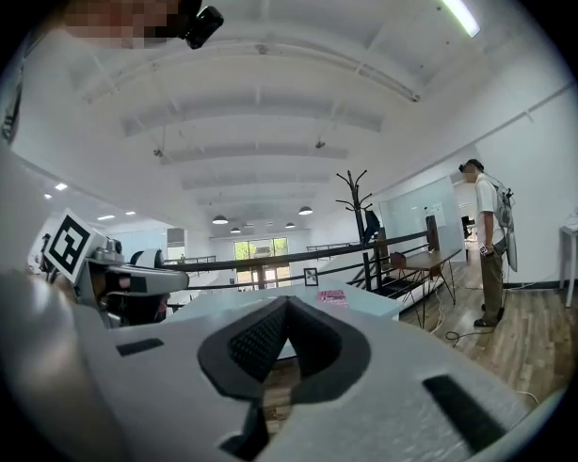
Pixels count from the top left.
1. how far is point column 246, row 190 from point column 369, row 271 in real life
about 494 centimetres
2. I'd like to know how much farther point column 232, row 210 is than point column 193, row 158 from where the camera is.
about 321 centimetres
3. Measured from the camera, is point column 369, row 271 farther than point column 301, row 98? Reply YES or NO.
NO
